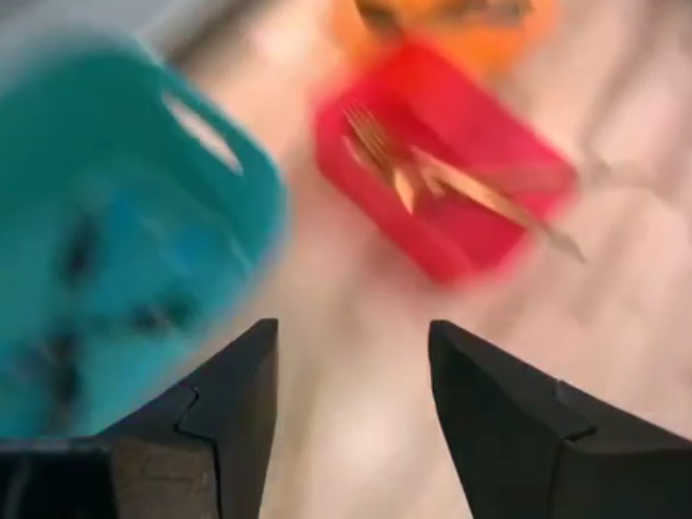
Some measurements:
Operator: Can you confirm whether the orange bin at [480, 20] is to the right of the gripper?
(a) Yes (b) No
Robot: a
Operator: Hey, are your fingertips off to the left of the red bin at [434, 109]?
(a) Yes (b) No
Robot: a
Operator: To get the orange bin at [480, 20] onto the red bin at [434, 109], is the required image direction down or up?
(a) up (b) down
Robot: b
